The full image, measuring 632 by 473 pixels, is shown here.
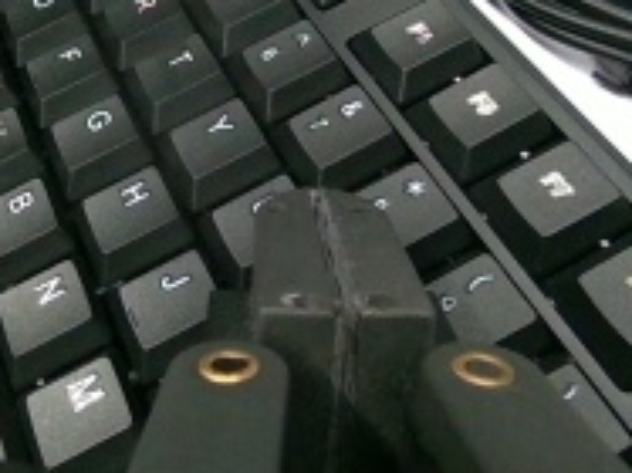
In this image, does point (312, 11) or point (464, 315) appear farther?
point (312, 11)

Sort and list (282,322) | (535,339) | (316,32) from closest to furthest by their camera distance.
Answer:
(282,322)
(535,339)
(316,32)

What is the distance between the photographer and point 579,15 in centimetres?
14.7

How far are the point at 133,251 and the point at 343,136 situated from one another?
0.131 ft

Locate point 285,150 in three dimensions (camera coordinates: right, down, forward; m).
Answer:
(-0.006, -0.015, 0.129)

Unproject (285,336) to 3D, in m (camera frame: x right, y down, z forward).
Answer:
(-0.003, 0.009, 0.071)

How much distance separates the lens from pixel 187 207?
0.128m

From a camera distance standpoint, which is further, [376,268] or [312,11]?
[312,11]

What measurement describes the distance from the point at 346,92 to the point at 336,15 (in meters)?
0.022

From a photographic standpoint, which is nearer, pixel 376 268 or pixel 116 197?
pixel 376 268

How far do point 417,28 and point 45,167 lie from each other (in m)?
0.074

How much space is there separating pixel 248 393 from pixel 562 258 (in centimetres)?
6.6

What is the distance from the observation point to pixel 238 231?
4.67 inches

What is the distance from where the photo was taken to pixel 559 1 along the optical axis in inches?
5.91

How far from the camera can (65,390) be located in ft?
0.358

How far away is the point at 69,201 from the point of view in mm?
131

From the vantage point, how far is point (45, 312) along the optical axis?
0.380 feet

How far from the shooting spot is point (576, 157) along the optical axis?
0.385 ft

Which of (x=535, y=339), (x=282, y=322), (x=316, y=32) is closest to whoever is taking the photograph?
(x=282, y=322)

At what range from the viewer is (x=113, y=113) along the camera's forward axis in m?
0.133

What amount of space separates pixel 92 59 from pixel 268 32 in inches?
1.39

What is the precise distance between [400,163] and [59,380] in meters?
0.065

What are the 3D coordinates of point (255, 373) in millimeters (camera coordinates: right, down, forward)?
(-5, 12, 65)
